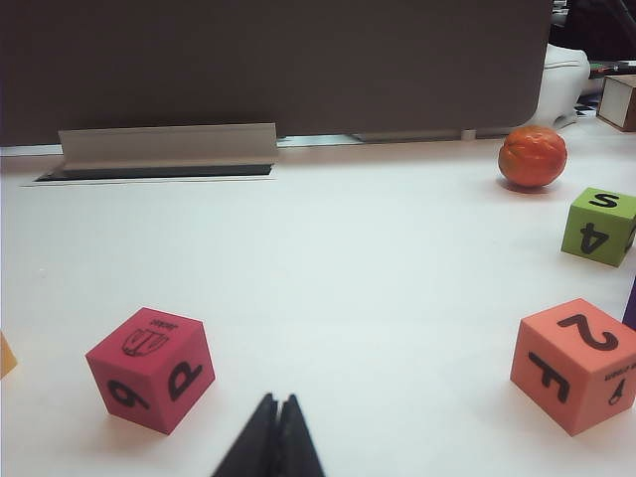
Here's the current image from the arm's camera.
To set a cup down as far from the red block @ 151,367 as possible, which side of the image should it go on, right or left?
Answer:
Right.
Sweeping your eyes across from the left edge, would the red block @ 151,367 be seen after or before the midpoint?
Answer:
Before.
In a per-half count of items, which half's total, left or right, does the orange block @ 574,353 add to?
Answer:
Right.
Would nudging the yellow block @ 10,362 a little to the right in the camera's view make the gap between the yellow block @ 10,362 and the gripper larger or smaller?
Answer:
Smaller.
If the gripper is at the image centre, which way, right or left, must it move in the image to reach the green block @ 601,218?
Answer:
Right.
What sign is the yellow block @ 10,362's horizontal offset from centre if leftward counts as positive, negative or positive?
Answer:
Positive.
